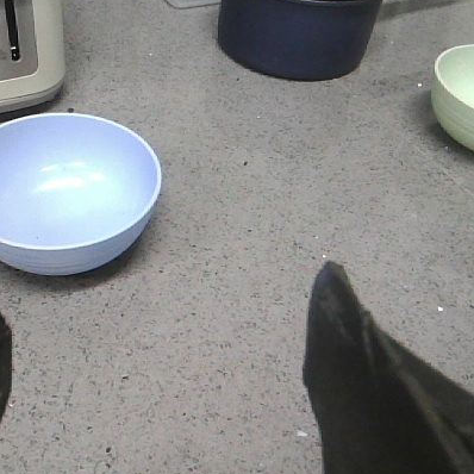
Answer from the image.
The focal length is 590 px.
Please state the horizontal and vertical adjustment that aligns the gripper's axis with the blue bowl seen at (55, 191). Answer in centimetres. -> left 8.0 and down 6.7
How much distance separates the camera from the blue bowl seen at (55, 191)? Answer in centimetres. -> 42.9
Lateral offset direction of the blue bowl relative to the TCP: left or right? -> left
